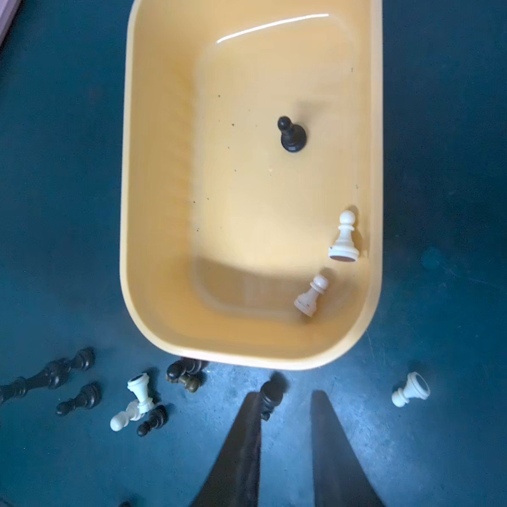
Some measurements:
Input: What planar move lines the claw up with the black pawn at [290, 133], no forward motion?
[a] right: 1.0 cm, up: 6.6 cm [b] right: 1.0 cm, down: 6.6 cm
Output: [a]
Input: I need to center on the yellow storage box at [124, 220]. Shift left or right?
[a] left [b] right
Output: [a]
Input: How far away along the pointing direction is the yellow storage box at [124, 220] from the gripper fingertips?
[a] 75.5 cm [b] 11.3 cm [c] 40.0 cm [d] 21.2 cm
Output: [b]
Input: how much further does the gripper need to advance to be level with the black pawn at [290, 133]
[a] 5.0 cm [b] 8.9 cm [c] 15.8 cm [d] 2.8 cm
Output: [c]
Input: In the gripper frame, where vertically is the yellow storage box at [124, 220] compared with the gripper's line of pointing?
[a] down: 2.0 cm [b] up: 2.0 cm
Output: [b]
